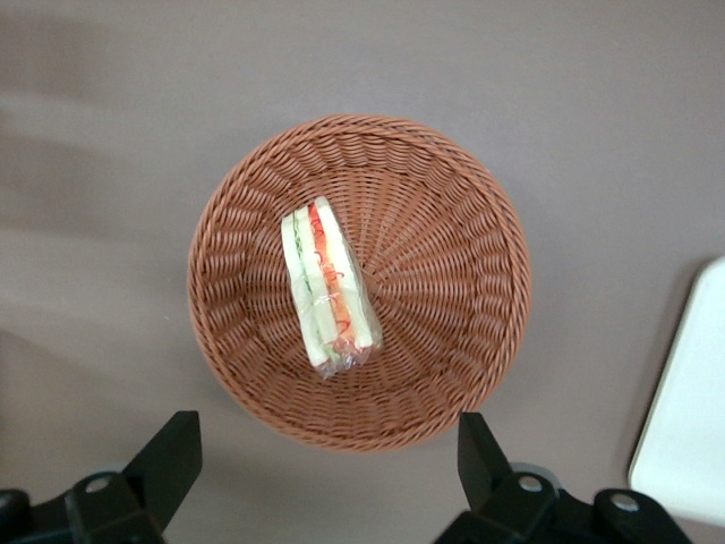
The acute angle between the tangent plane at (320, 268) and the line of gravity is 48°.
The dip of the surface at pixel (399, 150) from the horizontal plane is 64°.
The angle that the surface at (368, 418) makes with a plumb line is 34°.
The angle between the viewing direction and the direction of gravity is 8°.
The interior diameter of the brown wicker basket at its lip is 10.7 inches.
